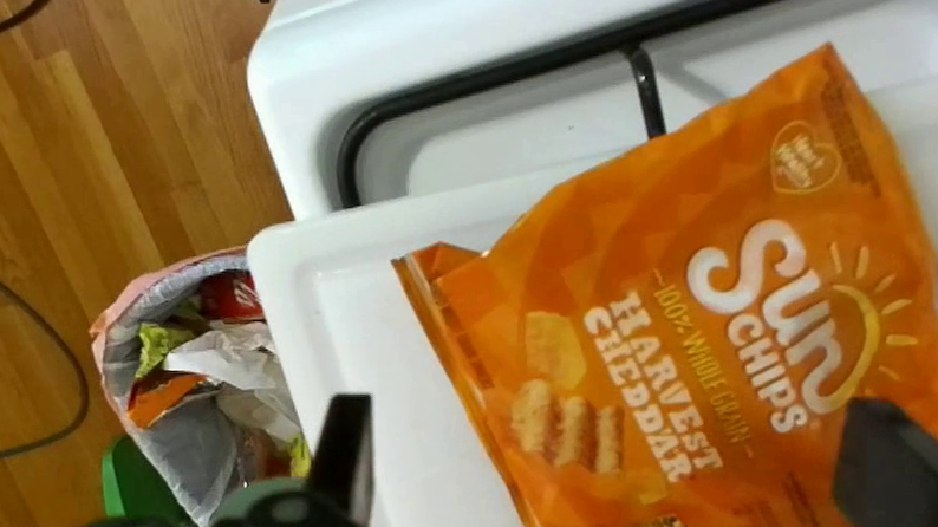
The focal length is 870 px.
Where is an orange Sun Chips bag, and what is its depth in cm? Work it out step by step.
Location: (697, 300)
Endpoints: (498, 468), (931, 250)
Apparent size = √((931 - 498)² + (468 - 250)²) = 485 px
Actual size ≈ 14.7 cm
Distance = focal length × actual size / apparent size = 870 × 14.7 / 485 = 26.4 cm
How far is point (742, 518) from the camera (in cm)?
27.7
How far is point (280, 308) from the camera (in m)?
0.304
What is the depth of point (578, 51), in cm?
29.6
